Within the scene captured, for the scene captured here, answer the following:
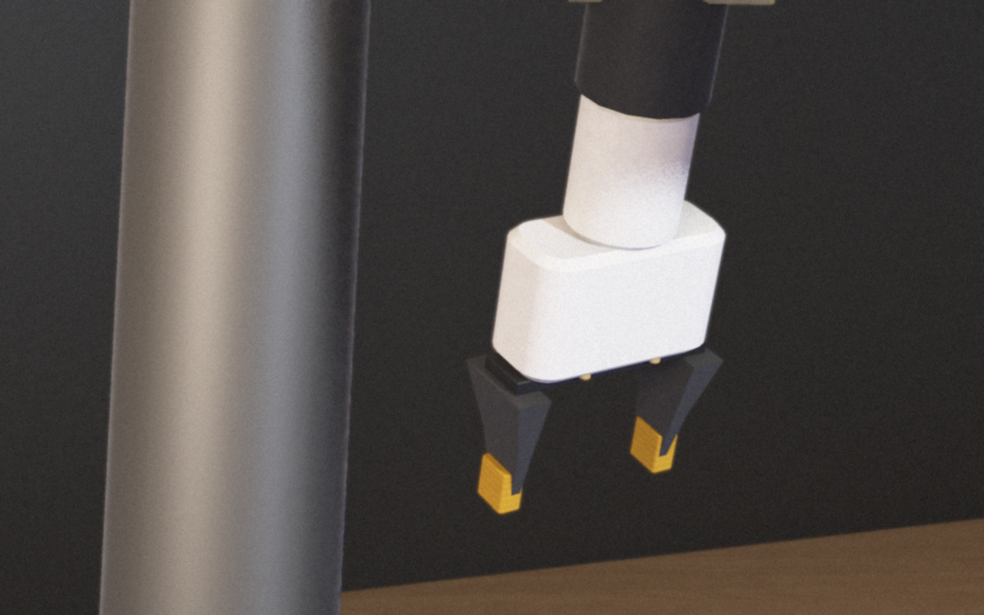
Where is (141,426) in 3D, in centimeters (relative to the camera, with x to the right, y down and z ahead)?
(-7.2, 2.4, 41.5)

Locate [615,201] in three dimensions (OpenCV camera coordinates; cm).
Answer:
(4.6, -4.0, 74.9)

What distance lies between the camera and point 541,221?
0.775 m

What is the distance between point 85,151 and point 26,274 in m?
0.258

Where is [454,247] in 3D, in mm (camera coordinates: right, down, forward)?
(-76, -124, 4131)

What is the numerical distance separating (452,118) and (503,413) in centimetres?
332.5

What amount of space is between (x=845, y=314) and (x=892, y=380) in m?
0.210

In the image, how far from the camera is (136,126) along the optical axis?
1.379 ft

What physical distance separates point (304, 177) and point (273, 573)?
0.081 meters

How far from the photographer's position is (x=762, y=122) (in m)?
4.350

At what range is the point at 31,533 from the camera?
390.1cm

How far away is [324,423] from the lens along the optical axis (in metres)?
0.422

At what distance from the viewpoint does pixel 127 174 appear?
425 millimetres

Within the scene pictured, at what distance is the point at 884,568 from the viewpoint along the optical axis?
4359mm

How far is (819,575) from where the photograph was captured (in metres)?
4.307

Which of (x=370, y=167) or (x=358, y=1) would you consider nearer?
(x=358, y=1)

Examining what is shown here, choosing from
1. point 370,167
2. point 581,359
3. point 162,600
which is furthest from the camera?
point 370,167

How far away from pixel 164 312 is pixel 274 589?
61 mm

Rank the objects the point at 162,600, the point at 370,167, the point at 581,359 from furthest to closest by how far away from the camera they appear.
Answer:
1. the point at 370,167
2. the point at 581,359
3. the point at 162,600

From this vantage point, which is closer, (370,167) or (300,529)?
(300,529)

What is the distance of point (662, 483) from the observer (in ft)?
14.458

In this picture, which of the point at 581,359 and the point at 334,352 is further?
the point at 581,359
